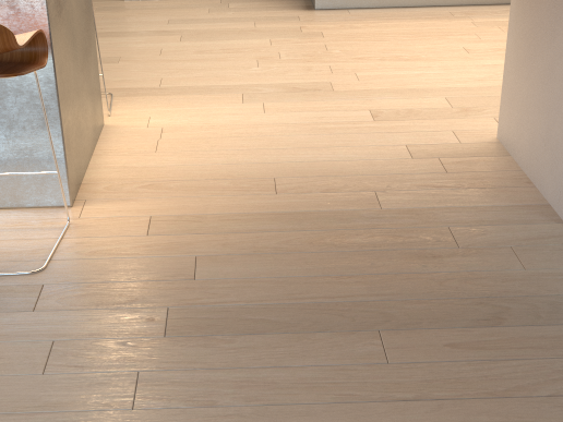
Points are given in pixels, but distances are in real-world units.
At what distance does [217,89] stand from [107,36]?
1.53 m

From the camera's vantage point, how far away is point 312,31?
6.23 meters

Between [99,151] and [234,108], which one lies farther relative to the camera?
[234,108]

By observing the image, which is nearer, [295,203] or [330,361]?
[330,361]

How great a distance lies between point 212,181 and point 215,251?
0.66 meters

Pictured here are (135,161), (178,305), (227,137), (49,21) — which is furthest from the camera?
(227,137)

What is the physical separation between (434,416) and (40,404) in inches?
37.6

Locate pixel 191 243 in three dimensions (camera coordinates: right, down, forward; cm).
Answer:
(-30, 11, 317)

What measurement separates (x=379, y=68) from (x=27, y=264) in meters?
2.81

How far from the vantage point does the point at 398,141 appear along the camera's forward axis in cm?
414

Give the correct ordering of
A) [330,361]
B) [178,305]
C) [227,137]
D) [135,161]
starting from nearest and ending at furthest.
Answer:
1. [330,361]
2. [178,305]
3. [135,161]
4. [227,137]

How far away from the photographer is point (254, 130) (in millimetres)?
4316

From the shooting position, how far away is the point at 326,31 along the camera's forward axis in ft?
20.4

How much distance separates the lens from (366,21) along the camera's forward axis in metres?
6.48

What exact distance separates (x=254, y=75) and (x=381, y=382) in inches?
122

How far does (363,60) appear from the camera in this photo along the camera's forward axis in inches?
216

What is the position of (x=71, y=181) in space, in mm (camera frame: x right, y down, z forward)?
(-769, -105, 3495)

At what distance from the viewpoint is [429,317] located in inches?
105

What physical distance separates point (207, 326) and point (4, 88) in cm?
125

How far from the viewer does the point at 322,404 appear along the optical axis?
7.46 ft

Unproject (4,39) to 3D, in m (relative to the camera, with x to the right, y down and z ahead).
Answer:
(-0.78, -0.48, 2.75)

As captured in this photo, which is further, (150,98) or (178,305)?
(150,98)

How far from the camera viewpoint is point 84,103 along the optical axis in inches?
153
